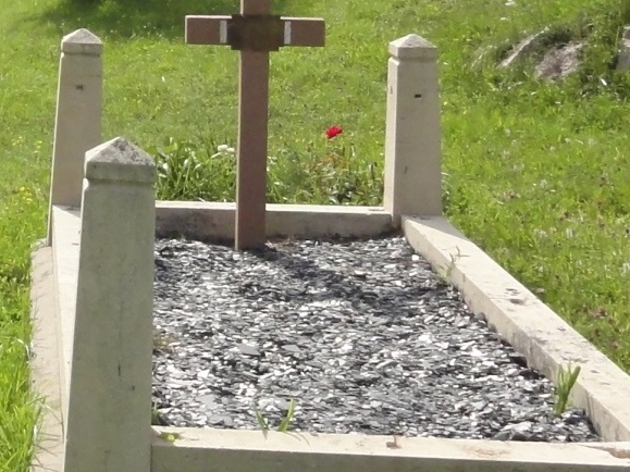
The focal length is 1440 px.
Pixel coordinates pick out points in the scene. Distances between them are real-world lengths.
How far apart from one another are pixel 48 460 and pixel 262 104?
3251 millimetres

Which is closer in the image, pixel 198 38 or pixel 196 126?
pixel 198 38

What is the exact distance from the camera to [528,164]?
9.92m

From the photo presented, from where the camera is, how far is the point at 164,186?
29.4 ft

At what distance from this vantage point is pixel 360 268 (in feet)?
23.5

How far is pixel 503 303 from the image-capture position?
19.6 feet

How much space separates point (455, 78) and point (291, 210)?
5435 millimetres

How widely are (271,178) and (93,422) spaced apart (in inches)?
204

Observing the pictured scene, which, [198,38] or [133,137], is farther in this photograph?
[133,137]

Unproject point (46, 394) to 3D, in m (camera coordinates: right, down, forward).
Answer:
(-0.95, 0.56, 5.14)

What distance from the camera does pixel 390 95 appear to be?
7.77 m

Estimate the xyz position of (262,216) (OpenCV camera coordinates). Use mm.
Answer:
(-268, -98, 7454)

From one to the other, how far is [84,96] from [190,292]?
162 cm

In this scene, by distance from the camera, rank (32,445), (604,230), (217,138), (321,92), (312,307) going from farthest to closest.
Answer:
(321,92)
(217,138)
(604,230)
(312,307)
(32,445)

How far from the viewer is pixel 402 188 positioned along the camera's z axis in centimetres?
784

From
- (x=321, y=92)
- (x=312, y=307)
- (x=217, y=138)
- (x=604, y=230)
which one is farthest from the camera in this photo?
(x=321, y=92)

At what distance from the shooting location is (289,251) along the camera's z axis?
24.6 ft

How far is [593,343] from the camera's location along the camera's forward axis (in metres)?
6.06

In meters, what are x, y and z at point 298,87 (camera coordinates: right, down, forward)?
(-0.15, -1.39, 13.50)

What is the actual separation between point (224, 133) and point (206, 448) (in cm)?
757

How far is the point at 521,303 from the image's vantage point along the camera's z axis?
19.6 feet

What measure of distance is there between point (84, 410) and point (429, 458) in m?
0.96

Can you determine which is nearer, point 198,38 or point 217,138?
point 198,38
